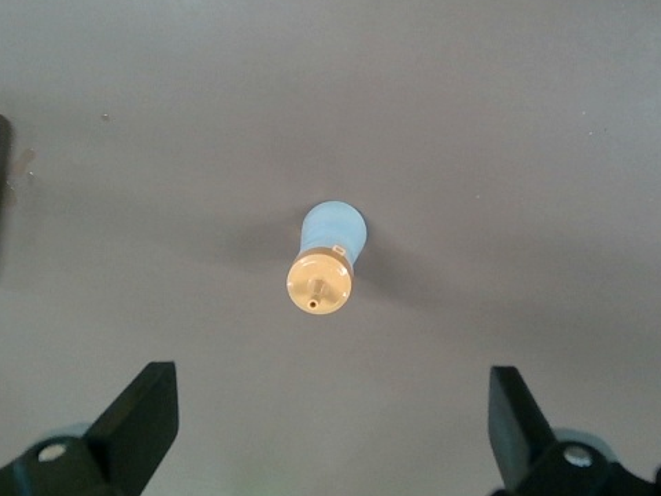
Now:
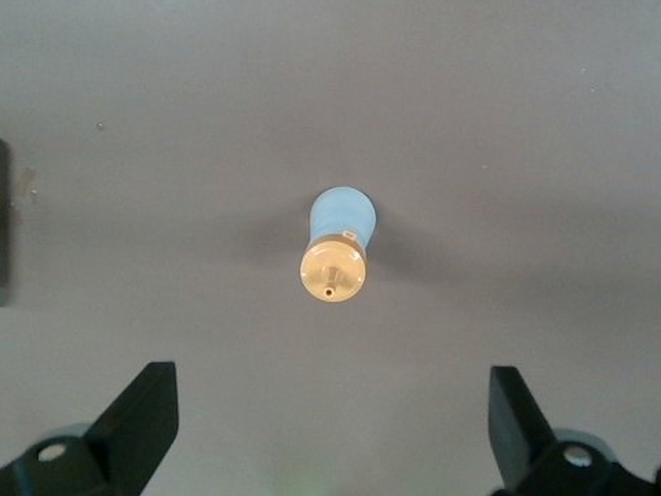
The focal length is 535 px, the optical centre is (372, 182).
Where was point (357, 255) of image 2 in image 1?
[344, 271]
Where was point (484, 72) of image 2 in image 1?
[487, 104]
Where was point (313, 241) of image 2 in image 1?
[302, 252]
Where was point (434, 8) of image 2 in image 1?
[445, 38]
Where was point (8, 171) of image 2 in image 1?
[8, 150]
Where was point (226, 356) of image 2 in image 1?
[203, 357]
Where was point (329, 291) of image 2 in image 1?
[313, 303]
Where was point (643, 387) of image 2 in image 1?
[613, 432]
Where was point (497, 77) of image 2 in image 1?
[500, 111]
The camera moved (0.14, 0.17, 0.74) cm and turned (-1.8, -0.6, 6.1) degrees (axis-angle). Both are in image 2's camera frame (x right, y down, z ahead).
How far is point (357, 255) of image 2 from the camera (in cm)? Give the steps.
In image 1: (344, 271)
Lens distortion: small
Without the rotation = (344, 271) rotated by (1.8, 0.6, -6.1) degrees = (358, 256)
Parallax in x = 358 - 357 = 1 px, too small to triangulate
Depth by eye ≈ 42.7 cm
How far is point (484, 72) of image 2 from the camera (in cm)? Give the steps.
In image 1: (487, 104)
Lens distortion: small
Without the rotation = (487, 104) rotated by (1.8, 0.6, -6.1) degrees = (484, 74)
Parallax in y = 74 - 72 = 2 px, too small to triangulate
Depth by eye ≈ 54.6 cm
